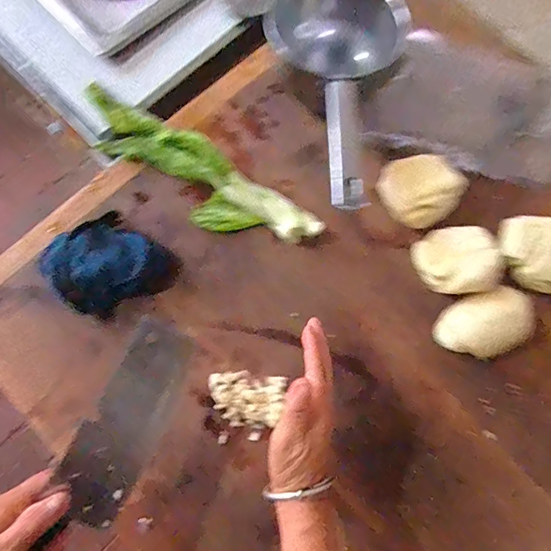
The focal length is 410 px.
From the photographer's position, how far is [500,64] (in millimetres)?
536

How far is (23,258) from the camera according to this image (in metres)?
0.467

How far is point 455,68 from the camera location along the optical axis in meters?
0.539

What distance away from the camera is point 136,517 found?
15.56 inches

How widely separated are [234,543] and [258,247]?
0.996 ft

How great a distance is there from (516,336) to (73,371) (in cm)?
46.2

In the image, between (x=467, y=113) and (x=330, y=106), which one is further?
(x=467, y=113)

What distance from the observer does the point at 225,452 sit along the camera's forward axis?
16.38 inches

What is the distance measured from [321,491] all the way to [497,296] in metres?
0.266

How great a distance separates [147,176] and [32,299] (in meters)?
0.184

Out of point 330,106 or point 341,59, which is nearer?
point 330,106

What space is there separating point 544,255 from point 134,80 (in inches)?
20.38

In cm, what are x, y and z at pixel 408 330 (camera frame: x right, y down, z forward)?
(14.7, 6.1, 45.0)

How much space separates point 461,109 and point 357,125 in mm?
205

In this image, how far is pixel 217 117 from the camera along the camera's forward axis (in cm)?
50.1

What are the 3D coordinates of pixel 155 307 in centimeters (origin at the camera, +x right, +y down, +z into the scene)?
(-12.9, 3.5, 43.8)

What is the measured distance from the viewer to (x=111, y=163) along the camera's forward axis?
1.597 feet

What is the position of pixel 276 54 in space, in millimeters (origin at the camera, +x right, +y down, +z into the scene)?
(1, -257, 472)

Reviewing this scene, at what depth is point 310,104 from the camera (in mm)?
509

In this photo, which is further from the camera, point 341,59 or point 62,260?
point 341,59

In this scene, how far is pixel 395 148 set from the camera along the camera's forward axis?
473 mm
